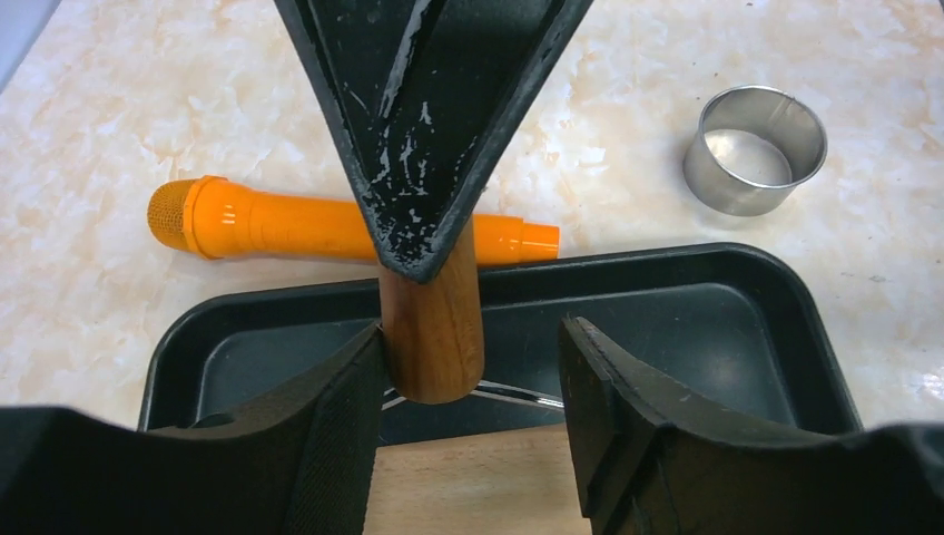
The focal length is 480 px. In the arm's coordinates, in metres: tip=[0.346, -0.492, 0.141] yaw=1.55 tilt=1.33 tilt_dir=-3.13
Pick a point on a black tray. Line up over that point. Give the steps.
Black tray: pixel (706, 309)
Where the gripper would land: (479, 330)
Gap right in the image ≈ 0.112 m
Gap up in the image ≈ 0.049 m
Image right, in the arm's axes = (cos(yaw), sin(yaw)) = (cos(1.55), sin(1.55)) = (0.021, 1.000)
Image up, in the arm's axes = (-sin(yaw), cos(yaw)) = (-1.000, 0.021)
Move = gap right · image right + gap up · image up = 0.112 · (0.021, 1.000) + 0.049 · (-1.000, 0.021) = (-0.047, 0.113) m
Goal = tip + move = (0.346, -0.492) + (-0.047, 0.113) = (0.299, -0.379) m
Length of the move = √((-0.047)² + 0.113²) = 0.122 m
Already lined up (within 0.02 m)? 0.122 ≥ 0.02, so no
